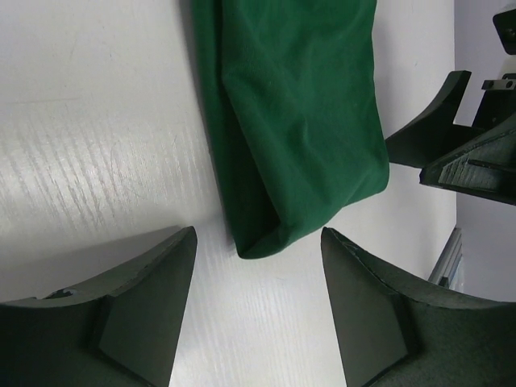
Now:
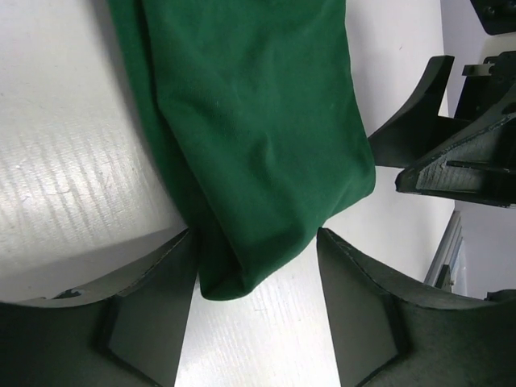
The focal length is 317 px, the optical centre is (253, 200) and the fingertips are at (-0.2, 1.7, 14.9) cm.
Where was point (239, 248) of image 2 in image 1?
[278, 207]
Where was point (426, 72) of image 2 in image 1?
[446, 84]
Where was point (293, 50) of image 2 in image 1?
[327, 51]
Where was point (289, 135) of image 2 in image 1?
[319, 123]
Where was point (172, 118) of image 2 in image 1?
[232, 91]
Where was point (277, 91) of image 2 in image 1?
[313, 84]
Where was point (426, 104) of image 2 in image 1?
[443, 112]
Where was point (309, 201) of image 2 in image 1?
[336, 179]
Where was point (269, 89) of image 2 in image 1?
[307, 81]
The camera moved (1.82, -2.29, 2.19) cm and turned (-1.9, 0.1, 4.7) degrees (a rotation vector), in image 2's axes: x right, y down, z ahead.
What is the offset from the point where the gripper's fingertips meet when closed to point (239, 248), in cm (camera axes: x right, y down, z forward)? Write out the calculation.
Same point in image 1: (278, 207)
Lens distortion: small
Corrected for the turn = (278, 207) rotated by (1.9, -0.1, -4.7) degrees = (278, 194)
Parallax in y = 194 − 248 = -54 px
Pixels from centre = 194 − 200 = -6 px
Depth = (focal length × move down − pixels from centre × move ahead) / parallax = (317 × (-2.29) − (-6) × 2.19) / (-54) = (-725.93 − (-13.14)) / (-54) = -712.79 / (-54) = 13.2 cm
Right of the camera = (x − centre x) × depth / focal length = (239 − 253) × 13.2 / 317 = -0.6 cm
Down from the camera = (y − centre y) × depth / focal length = (248 − 200) × 13.2 / 317 = 2.0 cm
Offset = (right, down, depth) − fingertips = (-0.6, 2.0, 13.2) − (-0.2, 1.7, 14.9) = (-0.4, 0.3, -1.7) cm
Would closing now pinch that exact spot? maybe
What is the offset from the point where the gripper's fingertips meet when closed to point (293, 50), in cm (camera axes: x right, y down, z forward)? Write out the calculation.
Same point in image 1: (327, 51)
Lens distortion: small, but the parallax is too slight for a reliable depth
Estimated depth ≈ 19.3 cm
Right of the camera ≈ 2.4 cm
Down from the camera ≈ -9.3 cm
Offset = (right, down, depth) − fingertips = (2.4, -9.3, 19.3) − (-0.2, 1.7, 14.9) = (2.6, -11.0, 4.4) cm
Would closing now pinch that exact spot? no
